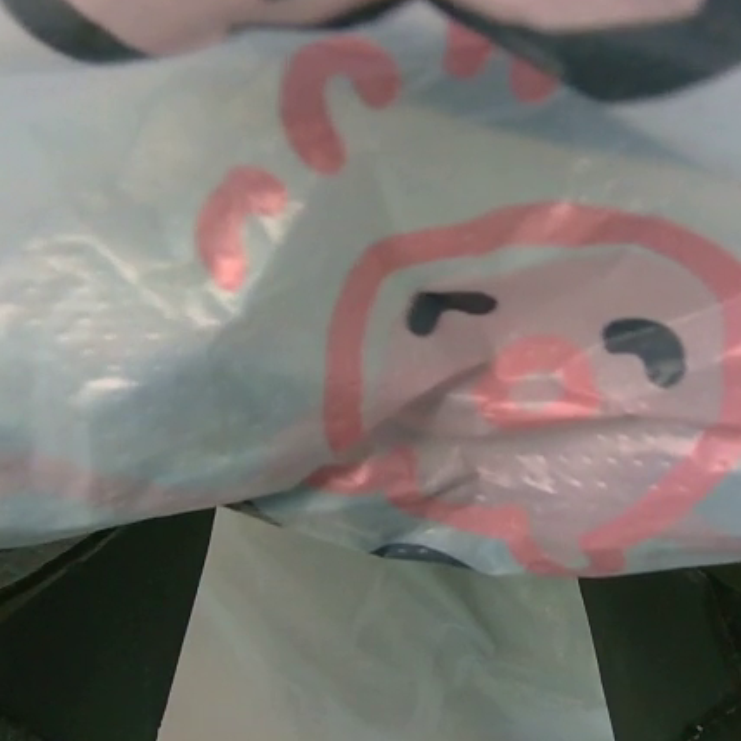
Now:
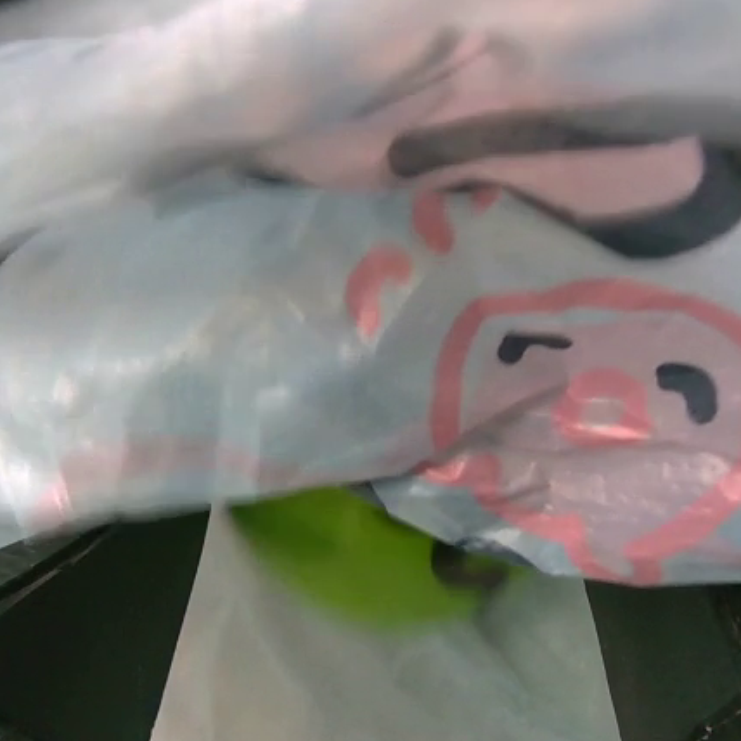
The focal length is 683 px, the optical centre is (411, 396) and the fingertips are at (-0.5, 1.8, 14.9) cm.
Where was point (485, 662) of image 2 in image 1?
[447, 614]
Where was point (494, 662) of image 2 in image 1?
[457, 614]
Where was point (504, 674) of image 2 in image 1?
[468, 624]
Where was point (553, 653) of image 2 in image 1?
[520, 601]
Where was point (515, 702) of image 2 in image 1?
[480, 651]
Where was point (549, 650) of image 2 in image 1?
[517, 598]
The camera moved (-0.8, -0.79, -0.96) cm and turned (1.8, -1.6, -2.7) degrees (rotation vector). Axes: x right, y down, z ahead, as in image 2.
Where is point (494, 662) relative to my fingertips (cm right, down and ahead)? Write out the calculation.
Same point in image 1: (457, 614)
Lens distortion: small
With the camera's turn undone = (457, 614) rotated by (-1.8, 1.6, 2.7) degrees = (466, 641)
Disparity in x = 466 − 494 = -28 px
Pixels from centre = 466 − 411 = 55 px
Depth = (focal length × move right − pixels from centre × move ahead) / disparity = (683 × (-0.8) − 55 × (-0.96)) / (-28) = (-546.4 − (-52.8)) / (-28) = -493.6 / (-28) = 17.6 cm
Right of the camera = (x − centre x) × depth / focal length = (494 − 411) × 17.6 / 683 = 2.1 cm
Down from the camera = (y − centre y) × depth / focal length = (662 − 396) × 17.6 / 683 = 6.9 cm
From the fingertips = (right, down, depth) − fingertips = (2.1, 6.9, 17.6) − (-0.5, 1.8, 14.9) = (2.6, 5.1, 2.7) cm
Between the fingers? no
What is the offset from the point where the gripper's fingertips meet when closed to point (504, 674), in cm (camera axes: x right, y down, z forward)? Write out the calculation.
Same point in image 1: (468, 624)
Lens distortion: small
With the camera's turn undone = (468, 624) rotated by (-1.8, 1.6, 2.7) degrees = (477, 652)
Disparity in x = 477 − 504 = -27 px
Pixels from centre = 477 − 411 = 66 px
Depth = (focal length × move right − pixels from centre × move ahead) / disparity = (683 × (-0.8) − 66 × (-0.96)) / (-27) = (-546.4 − (-63.36)) / (-27) = -483.04 / (-27) = 17.9 cm
Right of the camera = (x − centre x) × depth / focal length = (504 − 411) × 17.9 / 683 = 2.4 cm
Down from the camera = (y − centre y) × depth / focal length = (674 − 396) × 17.9 / 683 = 7.3 cm
From the fingertips = (right, down, depth) − fingertips = (2.4, 7.3, 17.9) − (-0.5, 1.8, 14.9) = (2.9, 5.5, 3.0) cm
Between the fingers? no
